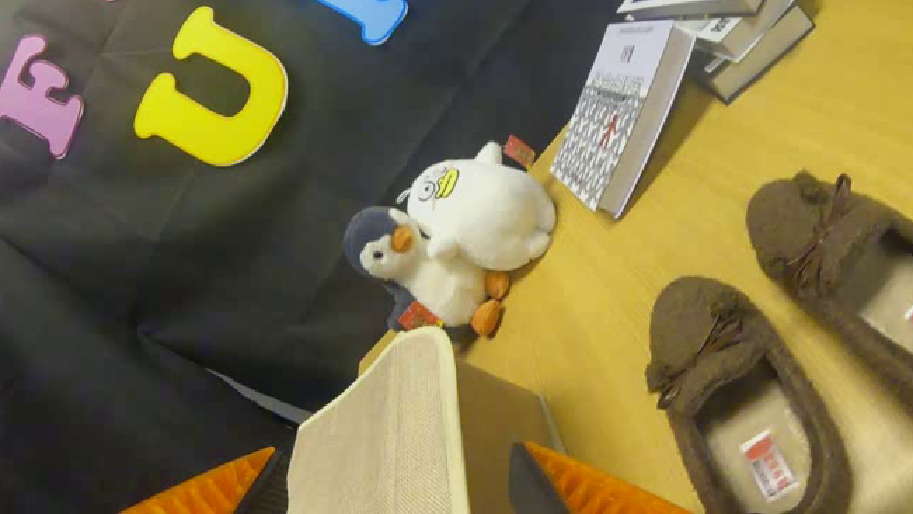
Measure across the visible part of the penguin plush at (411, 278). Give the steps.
Actual size: about 23.7 cm
Edge pixels: (344, 238), (496, 329)
Apparent size = sqrt((496 - 344)^2 + (329 - 238)^2) = 177 px
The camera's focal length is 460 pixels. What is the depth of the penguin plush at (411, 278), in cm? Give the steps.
Depth = focal length * actual size / apparent size = 460 * 23.7 / 177 = 61.6 cm
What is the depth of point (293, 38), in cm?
76.1
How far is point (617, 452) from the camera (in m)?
0.33
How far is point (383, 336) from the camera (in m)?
1.08
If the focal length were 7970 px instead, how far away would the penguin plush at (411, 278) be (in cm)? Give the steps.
Depth = focal length * actual size / apparent size = 7970 * 23.7 / 177 = 1067.2 cm
